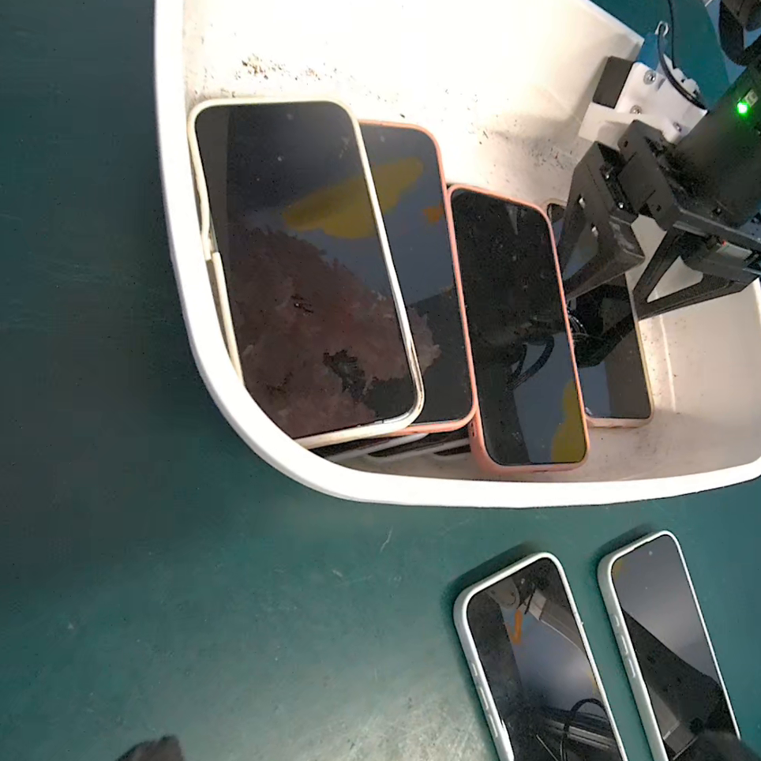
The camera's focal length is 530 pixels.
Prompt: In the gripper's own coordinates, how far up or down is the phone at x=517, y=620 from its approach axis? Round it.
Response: 0.12 metres down

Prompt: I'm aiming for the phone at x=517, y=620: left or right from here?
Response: Right

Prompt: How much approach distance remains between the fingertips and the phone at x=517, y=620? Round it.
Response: 0.15 metres

